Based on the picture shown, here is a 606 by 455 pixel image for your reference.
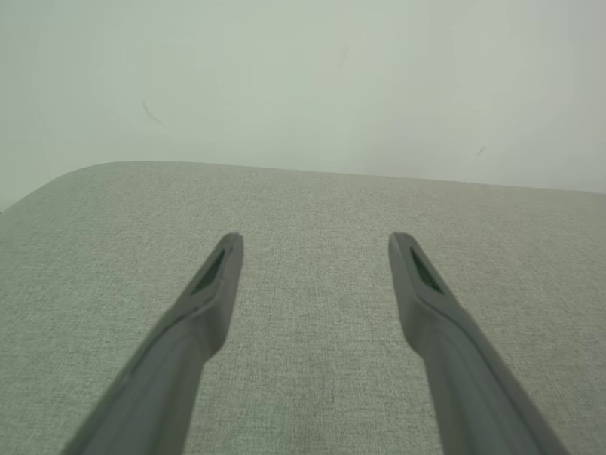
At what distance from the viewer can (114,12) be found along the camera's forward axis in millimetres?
519

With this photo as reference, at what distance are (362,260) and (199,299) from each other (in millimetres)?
217

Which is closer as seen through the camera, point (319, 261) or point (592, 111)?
point (319, 261)

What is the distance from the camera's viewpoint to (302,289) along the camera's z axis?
26.0cm

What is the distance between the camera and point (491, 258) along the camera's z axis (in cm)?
30.5

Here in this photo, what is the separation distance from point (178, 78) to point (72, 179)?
0.236m

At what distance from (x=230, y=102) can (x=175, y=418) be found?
1.878ft

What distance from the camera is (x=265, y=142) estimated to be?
613 millimetres

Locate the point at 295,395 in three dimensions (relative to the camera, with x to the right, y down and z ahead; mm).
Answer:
(-4, 89, 200)

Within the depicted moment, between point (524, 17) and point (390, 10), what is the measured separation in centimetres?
20.6

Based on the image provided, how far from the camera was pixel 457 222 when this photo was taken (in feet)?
1.158

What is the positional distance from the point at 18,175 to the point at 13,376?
57.7 centimetres

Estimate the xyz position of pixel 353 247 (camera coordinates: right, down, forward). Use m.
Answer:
(0.041, 0.017, 0.305)

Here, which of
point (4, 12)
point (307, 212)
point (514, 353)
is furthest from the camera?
point (4, 12)

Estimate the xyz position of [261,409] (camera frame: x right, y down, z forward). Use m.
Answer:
(-0.022, 0.093, 0.193)

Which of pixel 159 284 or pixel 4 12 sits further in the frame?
pixel 4 12

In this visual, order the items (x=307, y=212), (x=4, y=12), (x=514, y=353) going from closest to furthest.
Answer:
(x=514, y=353) < (x=307, y=212) < (x=4, y=12)

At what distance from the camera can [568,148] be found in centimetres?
61.9

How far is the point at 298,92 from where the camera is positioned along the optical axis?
1.884 feet

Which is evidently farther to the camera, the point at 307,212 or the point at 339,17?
the point at 339,17

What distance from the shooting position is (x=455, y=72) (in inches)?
22.13

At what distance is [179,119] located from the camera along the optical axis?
1.948 ft

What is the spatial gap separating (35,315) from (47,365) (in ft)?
0.149
